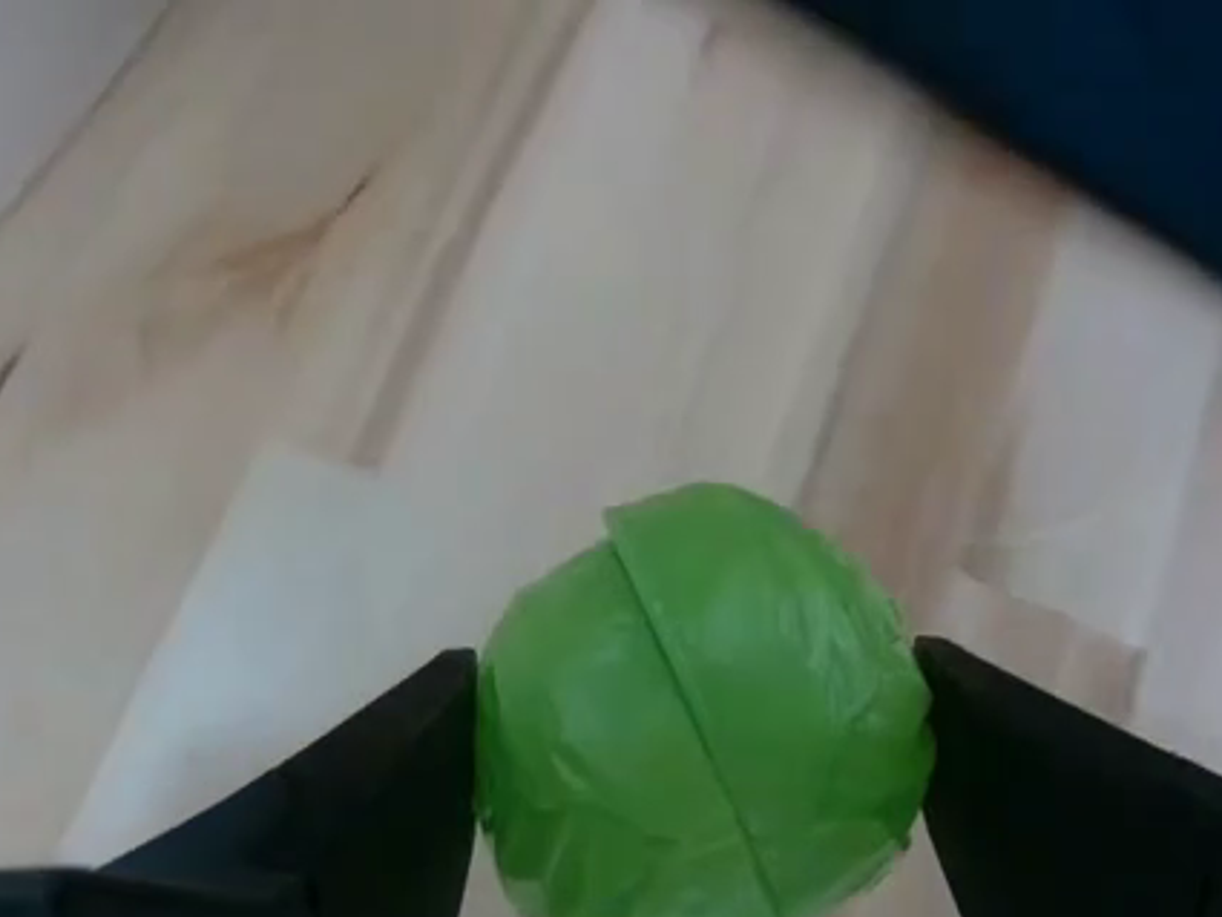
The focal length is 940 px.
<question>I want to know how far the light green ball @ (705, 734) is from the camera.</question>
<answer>9.3 cm</answer>
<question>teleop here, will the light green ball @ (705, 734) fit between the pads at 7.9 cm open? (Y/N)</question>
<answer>Y</answer>
